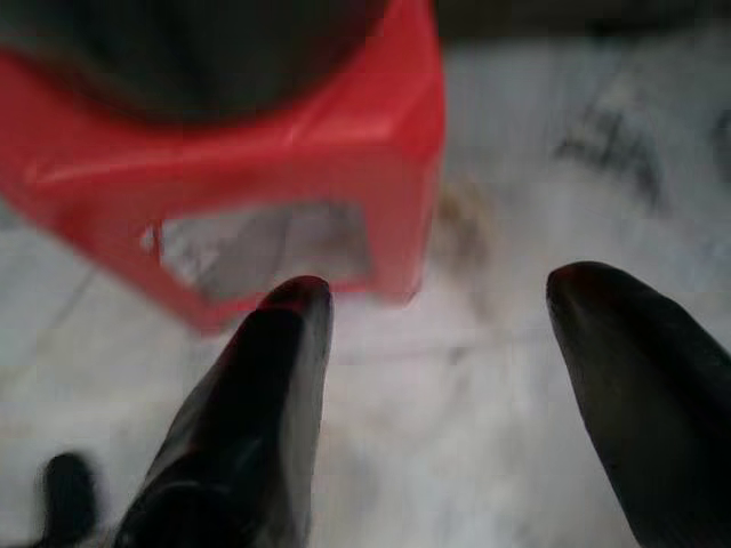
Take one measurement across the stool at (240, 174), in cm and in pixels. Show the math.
True size ≈ 25.9 cm
Endpoints: (14, 206), (441, 147)
Apparent size = √((441 − 14)² + (206 − 147)²) = 431 px
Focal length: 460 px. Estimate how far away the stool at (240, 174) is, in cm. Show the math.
Distance = focal length × true size / apparent size = 460 × 25.9 / 431 = 27.6 cm
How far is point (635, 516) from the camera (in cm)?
7.2
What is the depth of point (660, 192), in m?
0.82
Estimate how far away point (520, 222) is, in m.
0.77
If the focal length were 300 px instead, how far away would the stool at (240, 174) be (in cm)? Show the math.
Distance = focal length × true size / apparent size = 300 × 25.9 / 431 = 18.0 cm
